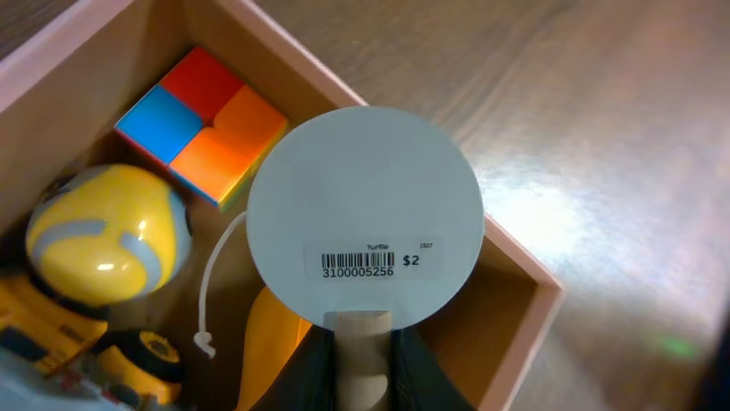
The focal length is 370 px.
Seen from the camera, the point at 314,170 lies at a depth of 8 centimeters.
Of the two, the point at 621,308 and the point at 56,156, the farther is the point at 621,308.
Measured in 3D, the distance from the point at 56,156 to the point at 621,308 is 38 centimeters.
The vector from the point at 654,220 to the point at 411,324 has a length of 34 centimeters.
